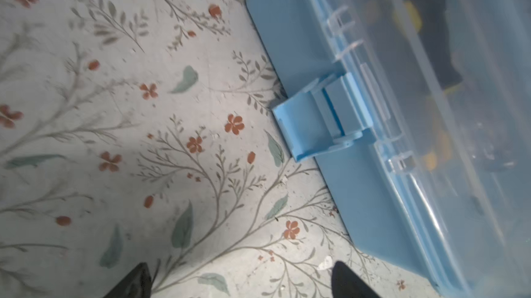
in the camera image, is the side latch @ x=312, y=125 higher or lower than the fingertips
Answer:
Higher.
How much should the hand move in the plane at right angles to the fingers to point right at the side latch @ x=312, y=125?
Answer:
Right by 2 in, up by 1 in.
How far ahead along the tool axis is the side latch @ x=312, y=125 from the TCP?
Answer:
3 in.
